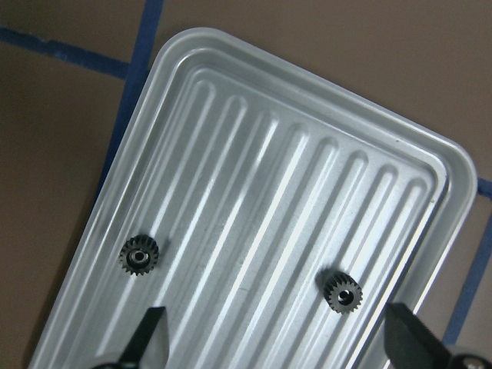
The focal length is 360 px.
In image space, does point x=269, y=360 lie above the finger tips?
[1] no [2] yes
[1]

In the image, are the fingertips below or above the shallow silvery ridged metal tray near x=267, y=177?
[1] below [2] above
[1]

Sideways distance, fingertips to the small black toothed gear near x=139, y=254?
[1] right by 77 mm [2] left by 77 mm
[2]

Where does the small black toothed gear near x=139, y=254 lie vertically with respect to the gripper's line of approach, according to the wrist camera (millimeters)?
Up by 12 mm.

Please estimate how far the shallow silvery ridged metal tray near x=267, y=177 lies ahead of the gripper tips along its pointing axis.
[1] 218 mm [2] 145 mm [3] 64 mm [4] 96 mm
[3]

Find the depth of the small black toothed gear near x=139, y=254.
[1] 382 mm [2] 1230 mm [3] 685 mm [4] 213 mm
[4]

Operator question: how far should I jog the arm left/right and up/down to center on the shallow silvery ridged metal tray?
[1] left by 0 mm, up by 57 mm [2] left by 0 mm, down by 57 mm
[1]

